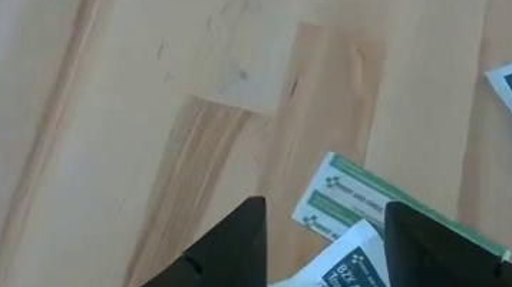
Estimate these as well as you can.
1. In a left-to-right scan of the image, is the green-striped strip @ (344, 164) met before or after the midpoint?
after
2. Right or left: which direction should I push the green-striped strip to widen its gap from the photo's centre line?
right
